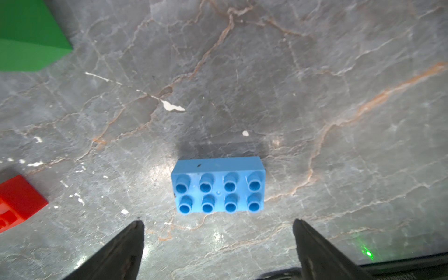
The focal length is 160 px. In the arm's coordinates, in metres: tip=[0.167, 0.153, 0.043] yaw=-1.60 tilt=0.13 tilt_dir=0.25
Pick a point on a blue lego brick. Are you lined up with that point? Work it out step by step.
Blue lego brick: pixel (215, 185)
Going straight down, the gripper lands at: (221, 210)
Gap right in the image ≈ -0.005 m
Gap up in the image ≈ 0.019 m
Image right, in the arm's axes = (cos(yaw), sin(yaw)) = (cos(-1.60), sin(-1.60)) = (-0.029, -1.000)
Image up, in the arm's axes = (-sin(yaw), cos(yaw)) = (1.000, -0.029)
Move = gap right · image right + gap up · image up = -0.005 · (-0.029, -1.000) + 0.019 · (1.000, -0.029) = (0.019, 0.004) m
New position = tip + move = (0.167, 0.153) + (0.019, 0.004) = (0.186, 0.157) m
Length of the move = √(0.019² + 0.004²) = 0.019 m
Lined up (within 0.02 m)? 0.019 < 0.02, so yes
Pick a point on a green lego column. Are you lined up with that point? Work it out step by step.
Green lego column: pixel (35, 44)
Going straight down, the gripper lands at: (221, 210)
Gap right in the image ≈ -0.094 m
Gap up in the image ≈ 0.095 m
Image right, in the arm's axes = (cos(yaw), sin(yaw)) = (cos(-1.60), sin(-1.60)) = (-0.029, -1.000)
Image up, in the arm's axes = (-sin(yaw), cos(yaw)) = (1.000, -0.029)
Move = gap right · image right + gap up · image up = -0.094 · (-0.029, -1.000) + 0.095 · (1.000, -0.029) = (0.098, 0.091) m
New position = tip + move = (0.167, 0.153) + (0.098, 0.091) = (0.265, 0.244) m
Length of the move = √(0.098² + 0.091²) = 0.134 m
Lined up (within 0.02 m)? 0.134 ≥ 0.02, so no
